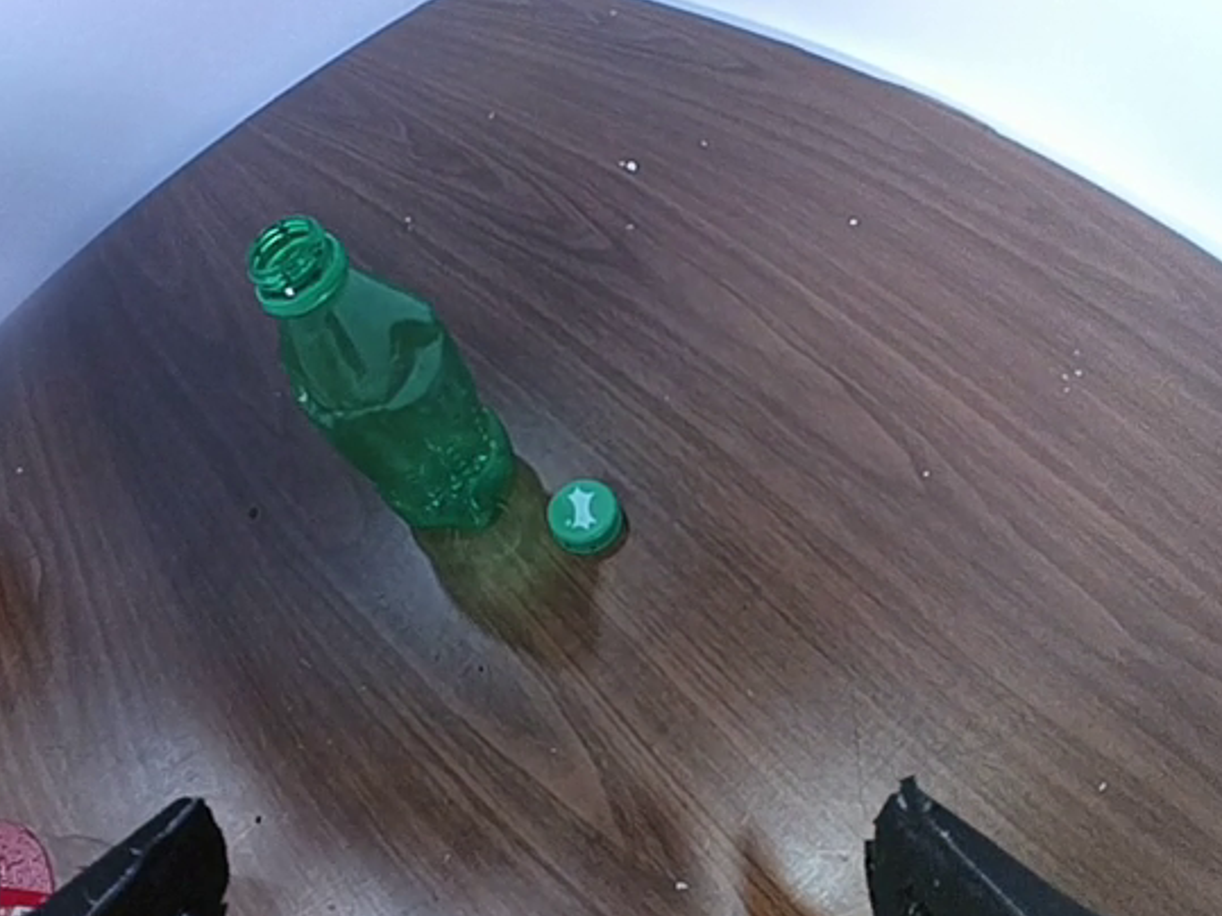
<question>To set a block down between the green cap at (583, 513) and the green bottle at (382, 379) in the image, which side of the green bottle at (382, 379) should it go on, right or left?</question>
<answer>Right.</answer>
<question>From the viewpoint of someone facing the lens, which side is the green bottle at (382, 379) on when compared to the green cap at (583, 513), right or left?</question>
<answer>Right.</answer>
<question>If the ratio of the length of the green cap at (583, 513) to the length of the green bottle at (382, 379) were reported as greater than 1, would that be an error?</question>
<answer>Yes.</answer>
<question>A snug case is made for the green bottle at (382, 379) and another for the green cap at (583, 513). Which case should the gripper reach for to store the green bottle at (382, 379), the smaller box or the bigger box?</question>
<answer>The bigger box.</answer>
